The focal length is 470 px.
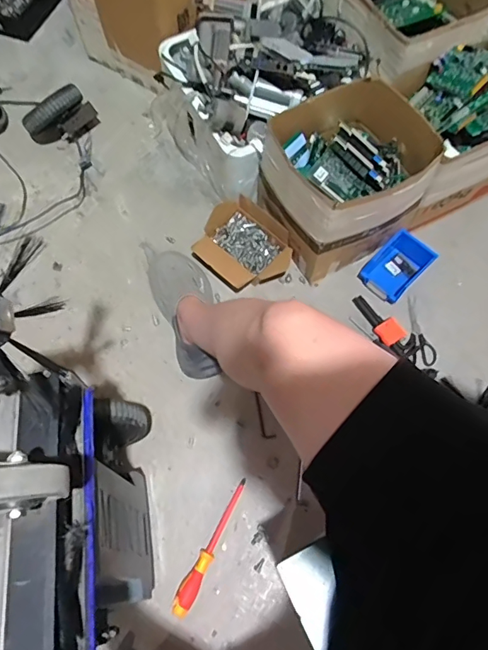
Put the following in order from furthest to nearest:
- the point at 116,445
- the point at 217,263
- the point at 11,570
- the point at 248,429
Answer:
the point at 217,263 → the point at 248,429 → the point at 116,445 → the point at 11,570

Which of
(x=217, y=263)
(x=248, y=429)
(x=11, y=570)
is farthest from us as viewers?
(x=217, y=263)

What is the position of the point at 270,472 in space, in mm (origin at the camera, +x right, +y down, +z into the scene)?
(52, 292, 927)

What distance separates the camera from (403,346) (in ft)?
3.312

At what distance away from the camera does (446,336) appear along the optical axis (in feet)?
3.433

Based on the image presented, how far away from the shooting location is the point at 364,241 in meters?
1.014

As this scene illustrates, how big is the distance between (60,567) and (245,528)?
0.451 m

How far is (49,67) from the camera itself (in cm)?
131.9

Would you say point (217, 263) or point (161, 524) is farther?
point (217, 263)

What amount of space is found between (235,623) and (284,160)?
841mm

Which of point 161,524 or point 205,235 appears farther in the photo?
point 205,235

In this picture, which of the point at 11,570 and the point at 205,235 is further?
the point at 205,235

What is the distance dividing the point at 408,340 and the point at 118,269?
683 mm

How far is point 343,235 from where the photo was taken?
92.5 cm

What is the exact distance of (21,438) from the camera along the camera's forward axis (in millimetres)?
543

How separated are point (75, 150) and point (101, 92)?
0.691 ft

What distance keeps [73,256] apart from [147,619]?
2.565 feet

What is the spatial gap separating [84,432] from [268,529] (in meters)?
0.448

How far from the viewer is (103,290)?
1091 millimetres

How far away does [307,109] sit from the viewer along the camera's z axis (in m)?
0.960

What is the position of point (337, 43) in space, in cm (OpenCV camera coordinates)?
(19.9, -60.0, 99.3)

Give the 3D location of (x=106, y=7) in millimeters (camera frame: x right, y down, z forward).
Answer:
(-328, -758, 1113)

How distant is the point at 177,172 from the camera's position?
1.212 m
